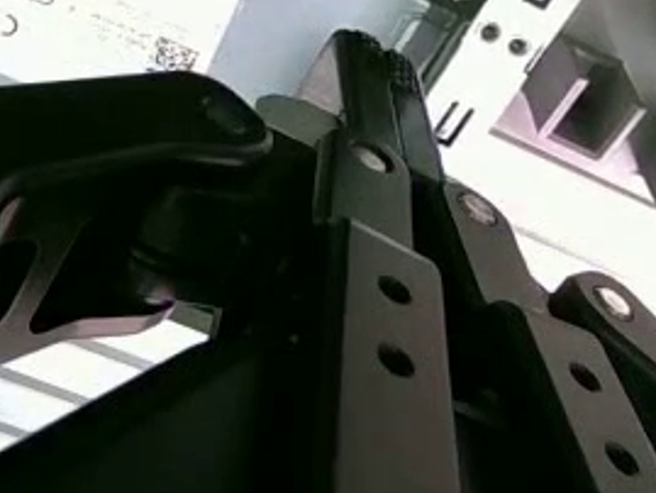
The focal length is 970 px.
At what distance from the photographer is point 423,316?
0.308 ft

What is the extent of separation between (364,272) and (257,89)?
0.14 meters

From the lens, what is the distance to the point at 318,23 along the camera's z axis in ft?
0.70

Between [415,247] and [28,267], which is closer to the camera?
[28,267]

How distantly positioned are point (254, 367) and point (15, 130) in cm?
3.3

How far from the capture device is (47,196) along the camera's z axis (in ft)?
0.30

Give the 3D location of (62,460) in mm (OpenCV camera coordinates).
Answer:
(-19, 15, 71)

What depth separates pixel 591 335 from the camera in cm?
10.7

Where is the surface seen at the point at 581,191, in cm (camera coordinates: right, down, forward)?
(11.2, -2.5, 43.2)

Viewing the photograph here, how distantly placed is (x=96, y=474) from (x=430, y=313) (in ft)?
0.12

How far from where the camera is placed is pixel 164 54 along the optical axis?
0.22 m

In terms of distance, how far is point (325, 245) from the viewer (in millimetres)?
99

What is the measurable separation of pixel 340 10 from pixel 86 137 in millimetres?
124

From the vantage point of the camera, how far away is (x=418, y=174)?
0.427 ft

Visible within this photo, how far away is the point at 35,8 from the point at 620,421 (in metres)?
0.17

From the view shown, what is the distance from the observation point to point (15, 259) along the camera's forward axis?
9.4cm

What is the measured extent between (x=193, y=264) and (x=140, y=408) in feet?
0.11

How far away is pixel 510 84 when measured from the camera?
207 mm

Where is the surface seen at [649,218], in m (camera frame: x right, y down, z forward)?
(0.145, -0.013, 0.442)
